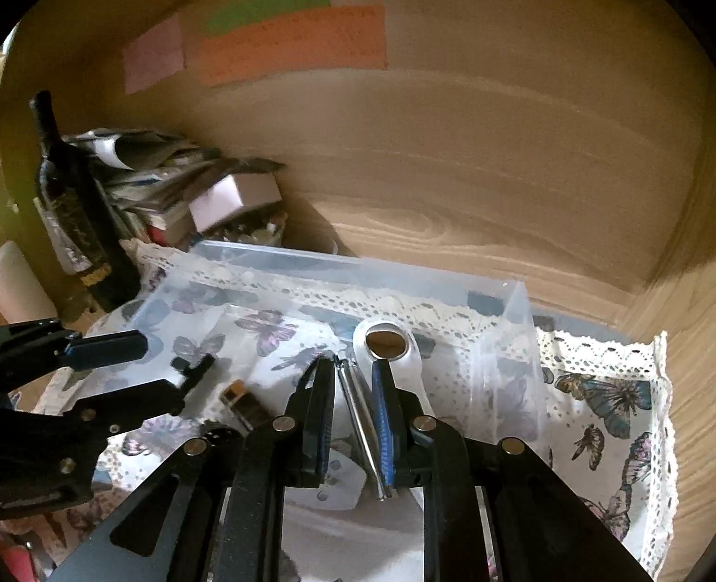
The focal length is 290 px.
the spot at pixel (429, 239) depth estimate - 284 mm
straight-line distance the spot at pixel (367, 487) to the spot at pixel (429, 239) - 230 mm
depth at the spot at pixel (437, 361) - 216 mm
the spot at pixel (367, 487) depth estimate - 146 mm
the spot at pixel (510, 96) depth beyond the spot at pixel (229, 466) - 104 mm
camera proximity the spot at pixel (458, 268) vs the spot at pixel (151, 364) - the spot at pixel (151, 364)
